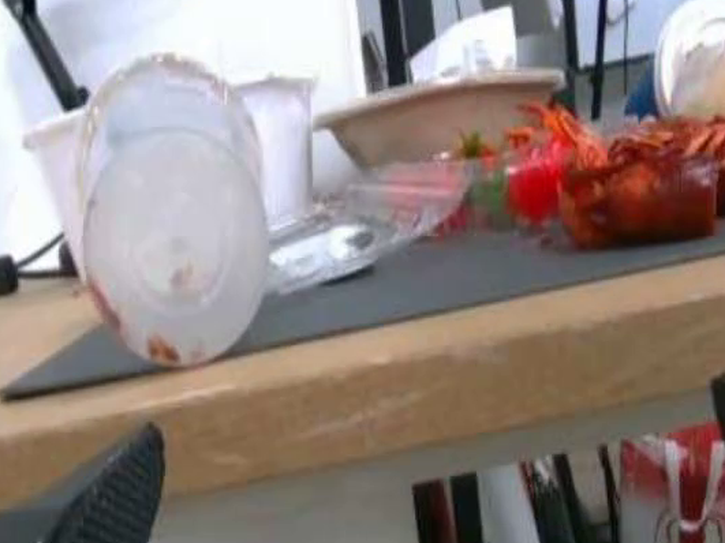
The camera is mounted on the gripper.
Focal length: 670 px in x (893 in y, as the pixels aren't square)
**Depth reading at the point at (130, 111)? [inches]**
Around 9.5 in

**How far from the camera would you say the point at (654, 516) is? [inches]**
Around 53.2 in

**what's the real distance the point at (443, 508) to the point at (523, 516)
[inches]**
Around 5.6 in

